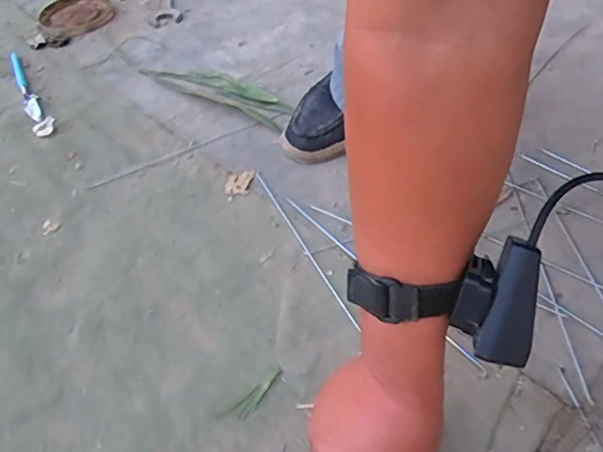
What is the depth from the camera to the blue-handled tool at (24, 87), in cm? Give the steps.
Opposite edges: (13, 52), (38, 122)
Actual size across the view ~ 11.2 cm
Size in pixels = sqrt((38 - 13)**2 + (122 - 52)**2) = 74 px
Focal length ~ 550 px
Distance = focal length * actual size / size in pixels = 550 * 11.2 / 74 = 83.2 cm
